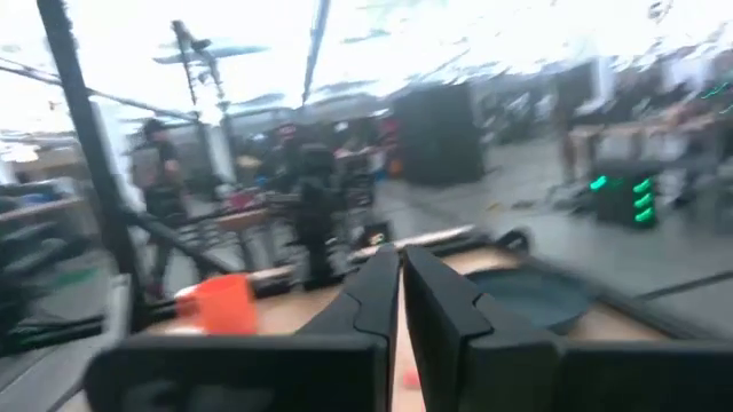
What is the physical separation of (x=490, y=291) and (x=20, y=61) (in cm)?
361.7

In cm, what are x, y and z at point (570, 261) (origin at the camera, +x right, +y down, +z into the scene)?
(144.0, 39.8, 260.7)

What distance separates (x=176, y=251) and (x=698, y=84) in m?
3.82

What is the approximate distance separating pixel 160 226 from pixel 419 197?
3907mm

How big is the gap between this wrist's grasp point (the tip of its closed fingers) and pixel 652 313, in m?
0.48

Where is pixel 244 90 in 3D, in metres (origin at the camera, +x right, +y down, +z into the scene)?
(-1.239, -1.158, 3.760)

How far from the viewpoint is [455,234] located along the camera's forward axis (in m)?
0.89

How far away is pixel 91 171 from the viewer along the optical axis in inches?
25.78

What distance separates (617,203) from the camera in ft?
9.85

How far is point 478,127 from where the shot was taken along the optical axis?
4.23 metres

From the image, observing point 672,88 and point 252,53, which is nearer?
point 672,88

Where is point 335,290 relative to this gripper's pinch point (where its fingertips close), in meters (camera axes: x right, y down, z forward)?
(-0.073, 0.148, 0.622)

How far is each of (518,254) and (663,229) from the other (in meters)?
2.92

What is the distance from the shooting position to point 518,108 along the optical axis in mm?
4118

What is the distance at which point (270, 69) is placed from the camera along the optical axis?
3.78m

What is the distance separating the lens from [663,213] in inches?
120.16

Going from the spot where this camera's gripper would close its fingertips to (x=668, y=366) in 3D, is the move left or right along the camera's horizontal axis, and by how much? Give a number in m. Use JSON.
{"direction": "right", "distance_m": 0.018}

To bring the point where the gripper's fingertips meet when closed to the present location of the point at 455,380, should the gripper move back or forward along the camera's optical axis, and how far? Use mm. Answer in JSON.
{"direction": "back", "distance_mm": 41}

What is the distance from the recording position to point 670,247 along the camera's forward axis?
8.246 feet

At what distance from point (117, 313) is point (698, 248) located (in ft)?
10.36

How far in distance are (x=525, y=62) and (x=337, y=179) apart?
4.01 meters

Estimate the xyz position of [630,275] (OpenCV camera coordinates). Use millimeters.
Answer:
(1610, 428, 2247)

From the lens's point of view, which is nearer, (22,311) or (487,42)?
(22,311)

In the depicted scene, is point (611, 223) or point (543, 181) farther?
point (543, 181)

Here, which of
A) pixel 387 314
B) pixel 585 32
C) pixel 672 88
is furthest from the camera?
pixel 585 32

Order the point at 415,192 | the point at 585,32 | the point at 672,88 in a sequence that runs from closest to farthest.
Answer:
the point at 672,88 < the point at 585,32 < the point at 415,192

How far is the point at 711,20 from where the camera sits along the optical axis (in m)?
2.99
